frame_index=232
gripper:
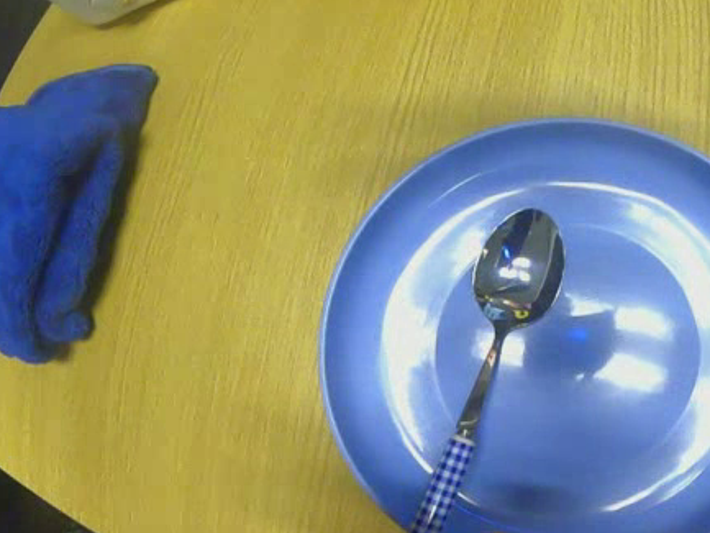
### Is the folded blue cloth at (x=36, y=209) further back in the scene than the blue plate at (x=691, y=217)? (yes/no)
Yes.

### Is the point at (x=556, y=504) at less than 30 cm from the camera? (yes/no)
Yes.

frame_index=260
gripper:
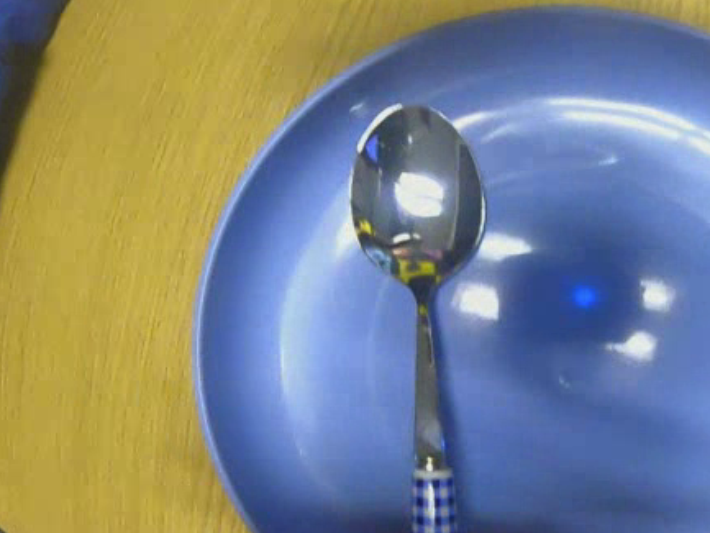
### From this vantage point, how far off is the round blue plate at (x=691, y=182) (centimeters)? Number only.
12.8

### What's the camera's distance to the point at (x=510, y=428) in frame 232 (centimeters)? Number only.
20.7

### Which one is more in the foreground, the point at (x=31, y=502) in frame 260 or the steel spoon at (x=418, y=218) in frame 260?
steel spoon at (x=418, y=218) in frame 260

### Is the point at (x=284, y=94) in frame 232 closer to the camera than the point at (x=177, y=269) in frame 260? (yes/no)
No.

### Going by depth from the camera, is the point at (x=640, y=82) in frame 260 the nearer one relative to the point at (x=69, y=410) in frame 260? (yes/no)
Yes.

